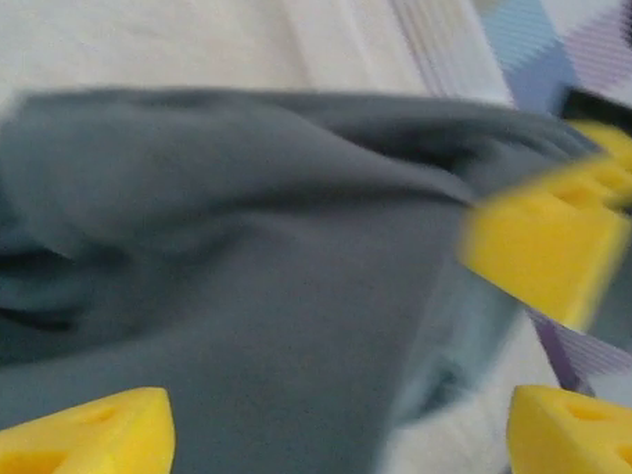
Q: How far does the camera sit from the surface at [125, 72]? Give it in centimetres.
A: Approx. 44.1 centimetres
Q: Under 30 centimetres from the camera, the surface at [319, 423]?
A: Yes
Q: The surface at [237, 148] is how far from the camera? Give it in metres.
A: Approx. 0.160 metres
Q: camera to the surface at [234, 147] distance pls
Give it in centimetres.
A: Approx. 16.0 centimetres
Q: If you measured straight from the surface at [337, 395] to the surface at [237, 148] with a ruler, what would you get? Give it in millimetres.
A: Approx. 75 millimetres
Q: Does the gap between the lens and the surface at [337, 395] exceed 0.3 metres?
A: No
